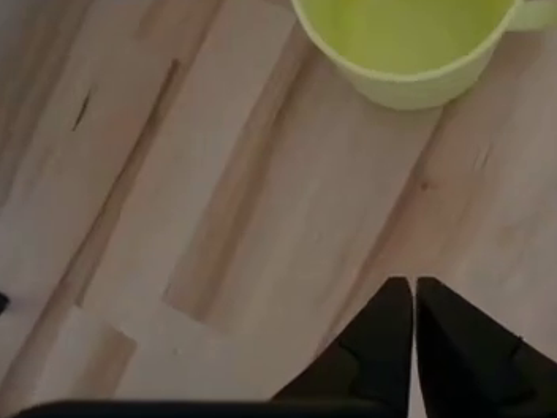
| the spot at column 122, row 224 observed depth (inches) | 12.1 |
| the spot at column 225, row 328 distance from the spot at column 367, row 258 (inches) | 3.5 |
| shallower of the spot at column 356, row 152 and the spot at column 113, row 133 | spot at column 356, row 152 |
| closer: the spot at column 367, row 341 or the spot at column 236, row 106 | spot at column 367, row 341 |
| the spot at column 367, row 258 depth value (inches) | 10.6 |
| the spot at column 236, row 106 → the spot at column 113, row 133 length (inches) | 2.9 |
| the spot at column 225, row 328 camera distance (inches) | 11.5 |
